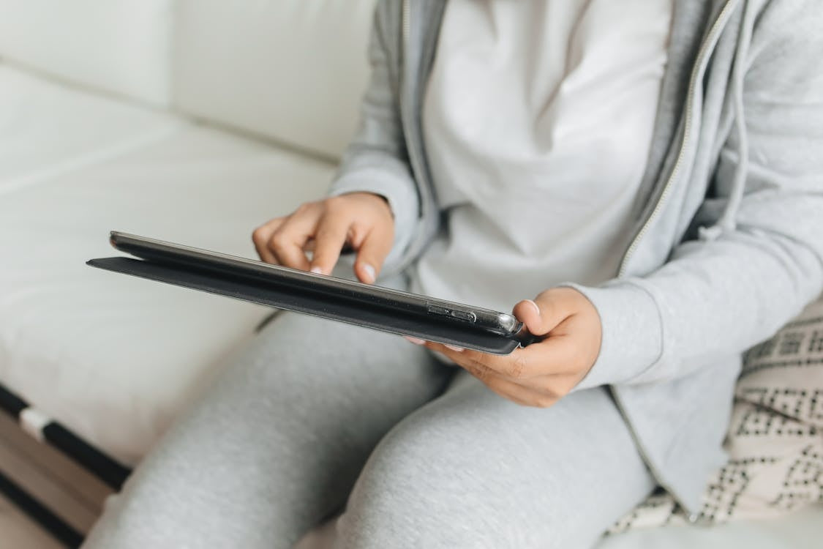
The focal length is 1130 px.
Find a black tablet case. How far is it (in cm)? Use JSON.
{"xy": [314, 303], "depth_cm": 62.4}
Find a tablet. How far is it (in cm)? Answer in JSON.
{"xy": [317, 293], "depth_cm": 62.9}
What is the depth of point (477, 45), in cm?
88.1
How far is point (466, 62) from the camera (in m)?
0.875
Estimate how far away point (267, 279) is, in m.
0.640
